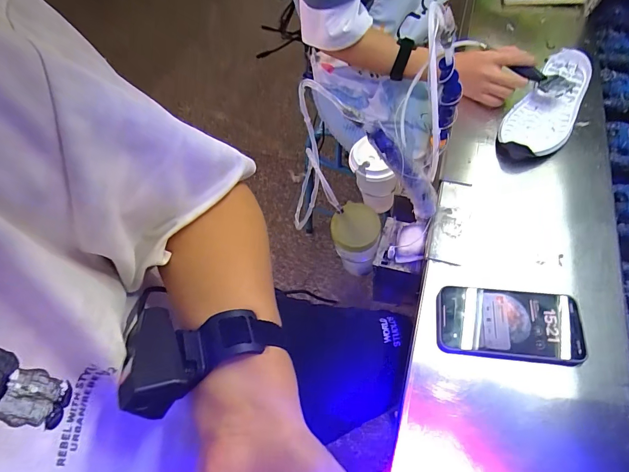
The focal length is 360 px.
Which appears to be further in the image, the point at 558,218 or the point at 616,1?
the point at 616,1

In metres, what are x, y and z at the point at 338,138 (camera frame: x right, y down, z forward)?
(0.064, -0.240, 0.885)

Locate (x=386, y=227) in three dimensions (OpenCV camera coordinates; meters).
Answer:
(0.117, -0.014, 0.565)

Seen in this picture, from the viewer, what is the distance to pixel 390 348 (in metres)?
0.55

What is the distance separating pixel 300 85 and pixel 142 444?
1.296 ft

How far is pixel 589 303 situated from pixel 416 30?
58.9 cm

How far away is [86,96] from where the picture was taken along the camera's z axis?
0.18 meters

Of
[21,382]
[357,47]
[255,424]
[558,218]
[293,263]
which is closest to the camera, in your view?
[21,382]

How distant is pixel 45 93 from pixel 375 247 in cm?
44.6

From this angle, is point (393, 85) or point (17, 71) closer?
point (17, 71)

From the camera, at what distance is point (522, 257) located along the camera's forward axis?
451 millimetres

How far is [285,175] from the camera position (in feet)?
5.67

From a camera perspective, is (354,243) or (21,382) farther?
(354,243)

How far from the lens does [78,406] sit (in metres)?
0.24

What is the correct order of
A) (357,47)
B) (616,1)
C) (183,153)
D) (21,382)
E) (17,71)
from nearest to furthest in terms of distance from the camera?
(17,71)
(21,382)
(183,153)
(357,47)
(616,1)

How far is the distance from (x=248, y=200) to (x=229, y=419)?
0.19m

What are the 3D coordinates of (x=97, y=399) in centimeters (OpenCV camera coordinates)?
(-13.6, 10.4, 25.0)

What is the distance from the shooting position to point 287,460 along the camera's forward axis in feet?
0.73

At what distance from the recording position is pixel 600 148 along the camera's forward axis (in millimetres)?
533

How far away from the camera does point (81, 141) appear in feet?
0.62

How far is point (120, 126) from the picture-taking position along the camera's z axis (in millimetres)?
203

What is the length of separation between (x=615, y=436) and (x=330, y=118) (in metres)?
0.76

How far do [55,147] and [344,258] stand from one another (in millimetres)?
439
